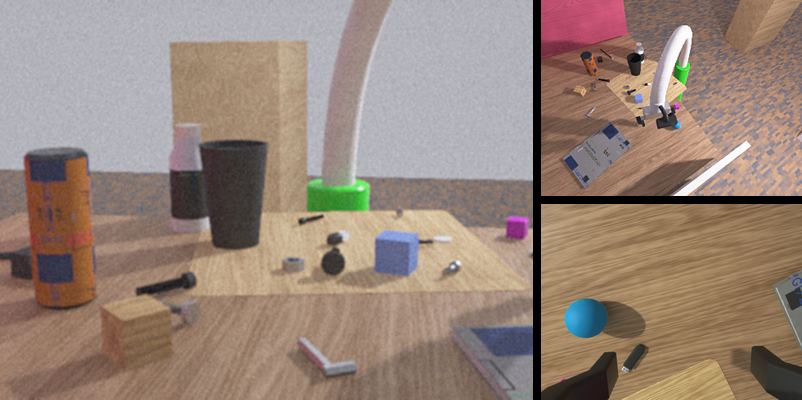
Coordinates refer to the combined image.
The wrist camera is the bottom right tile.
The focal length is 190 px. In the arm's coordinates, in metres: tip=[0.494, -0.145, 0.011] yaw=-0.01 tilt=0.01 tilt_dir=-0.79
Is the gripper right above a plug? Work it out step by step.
Plug: at (633, 358)
Where the gripper would land: (677, 322)
Offset right in the picture ≈ -0.056 m
Offset up in the picture ≈ -0.043 m
Picture right, in the arm's axes = (cos(yaw), sin(yaw)) = (cos(-0.01), sin(-0.01)) = (1.000, -0.010)
Picture up, in the arm's axes = (-sin(yaw), cos(yaw)) = (0.010, 1.000)
Move = offset right · picture right + offset up · picture up = -0.056 · (1.000, -0.010) + (-0.043) · (0.010, 1.000) = (-0.056, -0.042) m
Target = tip + move = (0.494, -0.145) + (-0.056, -0.042) = (0.438, -0.187) m
Length of the move = √((-0.056)² + (-0.042)²) = 0.070 m
Lined up (within 0.02 m)? 0.070 ≥ 0.02, so no
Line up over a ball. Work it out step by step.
Ball: at (586, 318)
Where the gripper would land: (677, 322)
Offset right in the picture ≈ -0.091 m
Offset up in the picture ≈ 0.021 m
Picture right, in the arm's axes = (cos(yaw), sin(yaw)) = (cos(-0.01), sin(-0.01)) = (1.000, -0.010)
Picture up, in the arm's axes = (-sin(yaw), cos(yaw)) = (0.010, 1.000)
Move = offset right · picture right + offset up · picture up = -0.091 · (1.000, -0.010) + 0.021 · (0.010, 1.000) = (-0.091, 0.022) m
Target = tip + move = (0.494, -0.145) + (-0.091, 0.022) = (0.403, -0.123) m
Length of the move = √((-0.091)² + 0.022²) = 0.094 m
Lined up to begin with (within 0.02 m)? 0.094 ≥ 0.02, so no
